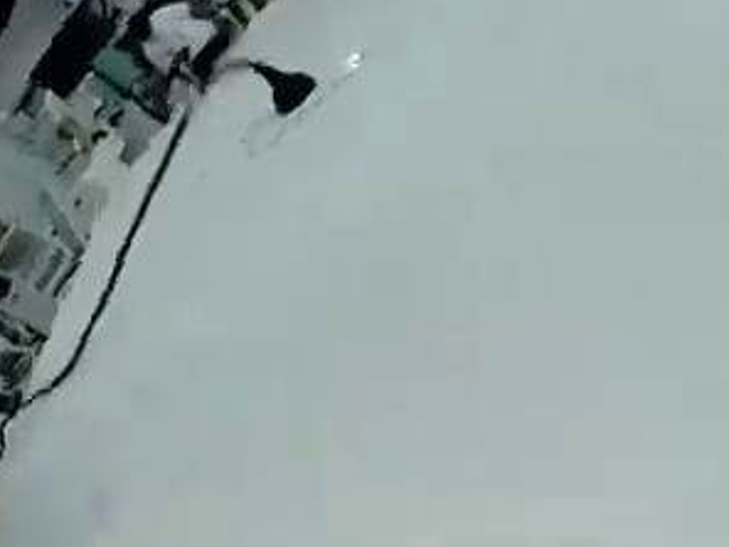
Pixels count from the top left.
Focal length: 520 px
1. How far is the point at x=385, y=501 from the point at x=577, y=220 (cm)?
around 11.2 cm
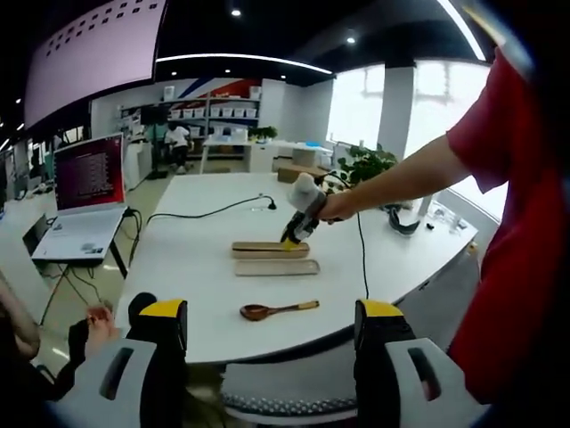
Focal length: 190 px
2. How far is the point at x=294, y=189 from the point at x=351, y=353 (cm)?
around 36.7 cm
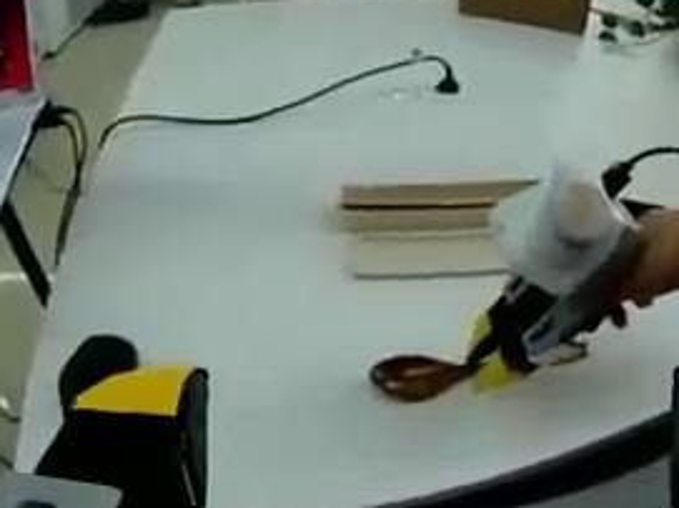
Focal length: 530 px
3. How far is the point at x=111, y=33 from the point at x=677, y=66 (cm)?
around 371.7 cm
